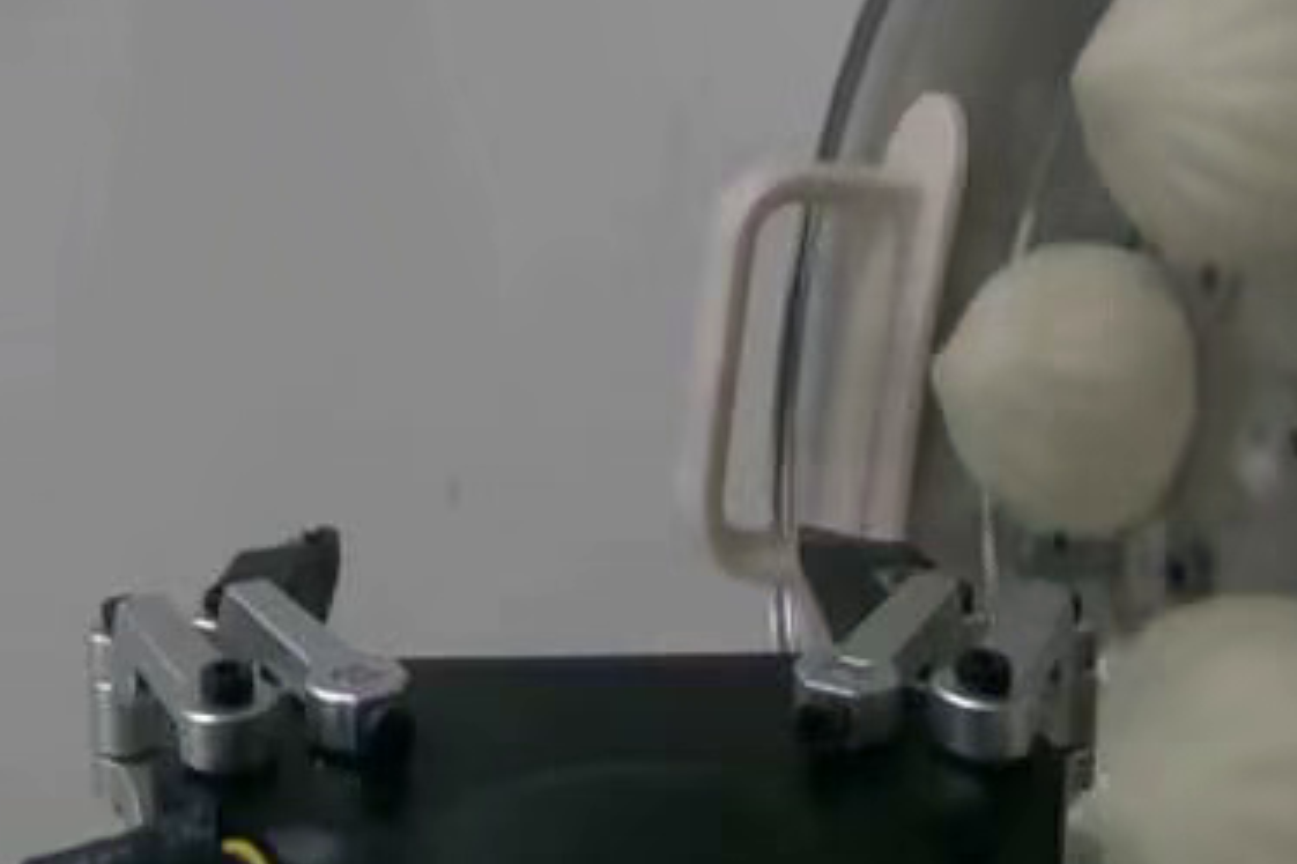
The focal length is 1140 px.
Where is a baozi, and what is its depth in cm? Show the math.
Location: (1066, 393)
Endpoints: (1064, 244), (1064, 532)
Apparent size = 532 − 244 = 288 px
Real size ≈ 7.6 cm
Depth = focal length × real size ÷ apparent size = 1140 × 7.6 ÷ 288 = 30.1 cm
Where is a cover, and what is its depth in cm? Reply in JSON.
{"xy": [1017, 15], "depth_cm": 32.4}
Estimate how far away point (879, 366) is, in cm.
36.4
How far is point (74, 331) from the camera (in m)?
0.521
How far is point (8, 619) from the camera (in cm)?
52.6
